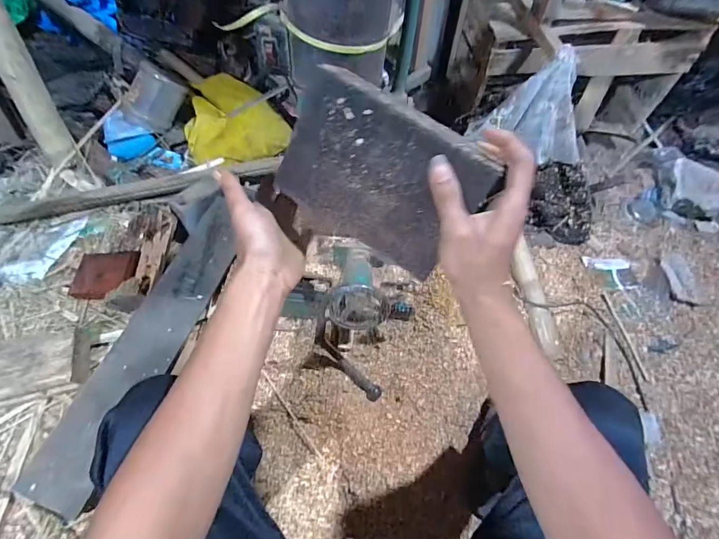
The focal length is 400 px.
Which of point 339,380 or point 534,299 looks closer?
point 339,380

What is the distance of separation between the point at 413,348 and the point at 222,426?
2.074ft

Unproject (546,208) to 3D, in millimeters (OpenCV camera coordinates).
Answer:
(526, -173, 1126)

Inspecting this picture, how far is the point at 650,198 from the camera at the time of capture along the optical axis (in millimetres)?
1328

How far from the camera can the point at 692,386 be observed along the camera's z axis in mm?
946

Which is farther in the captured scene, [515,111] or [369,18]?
[515,111]

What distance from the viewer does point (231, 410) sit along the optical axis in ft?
1.07

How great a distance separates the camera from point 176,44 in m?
1.26

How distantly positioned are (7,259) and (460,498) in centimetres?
119.8

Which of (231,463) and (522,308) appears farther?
(522,308)

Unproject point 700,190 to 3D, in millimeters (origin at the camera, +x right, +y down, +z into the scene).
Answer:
(1089, -251, 1273)

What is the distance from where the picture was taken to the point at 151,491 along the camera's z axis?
0.28 meters

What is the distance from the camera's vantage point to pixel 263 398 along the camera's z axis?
0.85 metres

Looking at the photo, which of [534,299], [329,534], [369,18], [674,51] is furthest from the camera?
[674,51]

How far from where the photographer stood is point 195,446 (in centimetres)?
30.4

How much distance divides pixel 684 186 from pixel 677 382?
0.69 meters

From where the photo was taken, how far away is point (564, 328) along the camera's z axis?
1.00 meters

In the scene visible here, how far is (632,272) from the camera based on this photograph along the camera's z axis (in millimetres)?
1105

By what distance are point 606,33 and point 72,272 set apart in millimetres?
1524

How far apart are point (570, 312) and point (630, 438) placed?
0.68 meters

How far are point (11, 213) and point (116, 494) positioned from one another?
1.13m

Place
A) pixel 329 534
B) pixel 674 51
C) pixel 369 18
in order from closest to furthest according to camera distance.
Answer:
pixel 369 18 → pixel 329 534 → pixel 674 51

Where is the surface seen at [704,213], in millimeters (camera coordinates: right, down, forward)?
(1095, -178, 1268)
